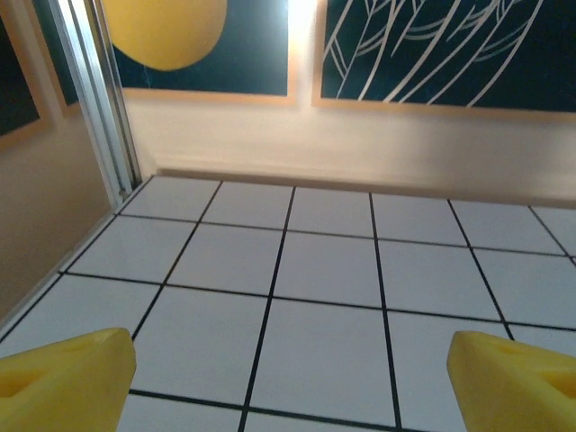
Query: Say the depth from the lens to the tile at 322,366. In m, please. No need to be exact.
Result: 0.26 m.
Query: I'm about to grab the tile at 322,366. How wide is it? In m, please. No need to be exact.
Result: 0.09 m.
